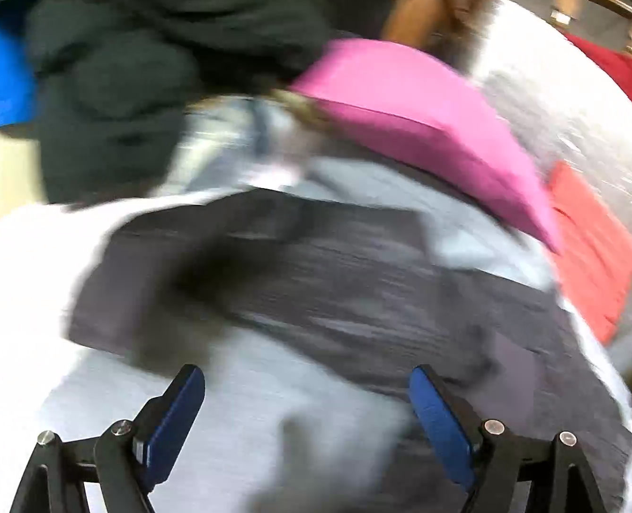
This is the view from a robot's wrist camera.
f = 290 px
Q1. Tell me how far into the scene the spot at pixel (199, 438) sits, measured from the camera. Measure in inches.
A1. roughly 5.1 inches

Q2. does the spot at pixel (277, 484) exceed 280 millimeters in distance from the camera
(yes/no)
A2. no

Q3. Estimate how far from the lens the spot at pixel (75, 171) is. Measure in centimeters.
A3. roughly 15.8 centimeters

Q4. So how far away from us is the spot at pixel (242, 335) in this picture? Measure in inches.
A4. roughly 7.6 inches

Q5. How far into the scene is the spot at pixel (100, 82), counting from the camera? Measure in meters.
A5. roughly 0.145 meters

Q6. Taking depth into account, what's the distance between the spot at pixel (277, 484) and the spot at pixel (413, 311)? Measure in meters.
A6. roughly 0.147 meters

